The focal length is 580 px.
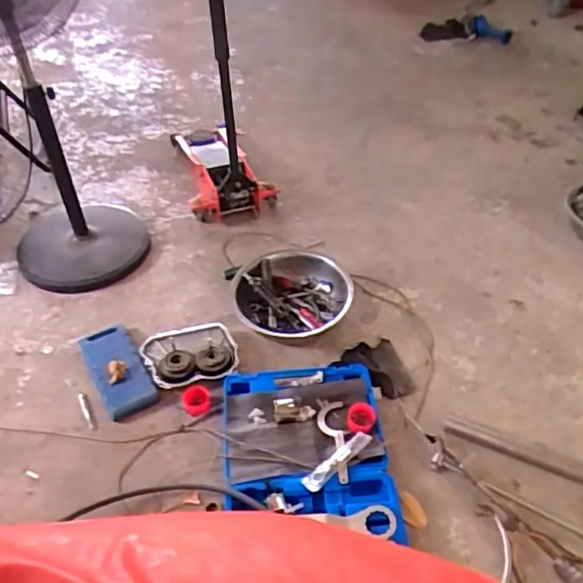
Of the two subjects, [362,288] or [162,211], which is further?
[162,211]

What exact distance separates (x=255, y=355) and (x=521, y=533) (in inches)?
33.92

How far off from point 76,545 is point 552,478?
130.0cm

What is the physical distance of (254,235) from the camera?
2150 mm

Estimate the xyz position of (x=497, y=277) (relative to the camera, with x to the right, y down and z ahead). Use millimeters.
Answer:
(730, -50, 2074)

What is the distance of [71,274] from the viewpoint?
2001mm

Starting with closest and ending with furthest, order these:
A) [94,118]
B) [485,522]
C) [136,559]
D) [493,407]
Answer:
[136,559] → [485,522] → [493,407] → [94,118]

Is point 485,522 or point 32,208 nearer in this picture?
point 485,522

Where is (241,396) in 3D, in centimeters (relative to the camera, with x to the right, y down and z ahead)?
(-13.4, 28.2, 156.3)

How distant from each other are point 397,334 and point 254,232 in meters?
0.667

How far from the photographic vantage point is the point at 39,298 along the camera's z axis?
192.0 centimetres

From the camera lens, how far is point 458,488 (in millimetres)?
1441

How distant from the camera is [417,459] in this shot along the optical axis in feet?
4.870

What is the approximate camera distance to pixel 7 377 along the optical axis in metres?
1.698

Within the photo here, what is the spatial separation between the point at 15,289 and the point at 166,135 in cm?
93.0

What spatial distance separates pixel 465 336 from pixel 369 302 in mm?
319

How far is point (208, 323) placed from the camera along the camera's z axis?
1786 millimetres

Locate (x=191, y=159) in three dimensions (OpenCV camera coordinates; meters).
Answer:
(-0.390, -0.513, 2.278)

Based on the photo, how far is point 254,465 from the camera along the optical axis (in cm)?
143.0

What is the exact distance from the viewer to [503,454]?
150.5cm

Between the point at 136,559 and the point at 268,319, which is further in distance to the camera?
the point at 268,319

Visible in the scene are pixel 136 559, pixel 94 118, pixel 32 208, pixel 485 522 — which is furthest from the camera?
pixel 94 118

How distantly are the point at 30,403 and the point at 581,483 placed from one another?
4.833ft
